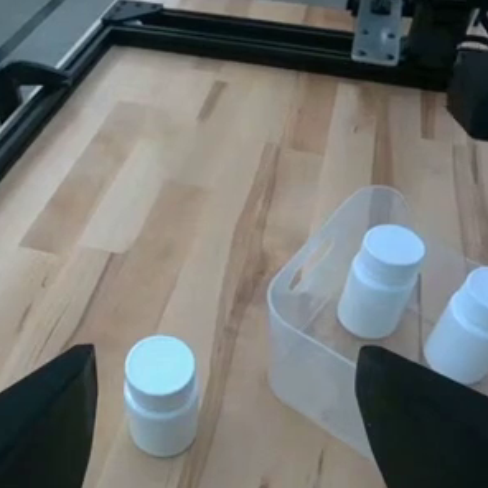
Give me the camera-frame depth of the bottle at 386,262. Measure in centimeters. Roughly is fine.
About 32 cm
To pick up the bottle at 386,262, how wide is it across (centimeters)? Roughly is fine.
About 4 cm
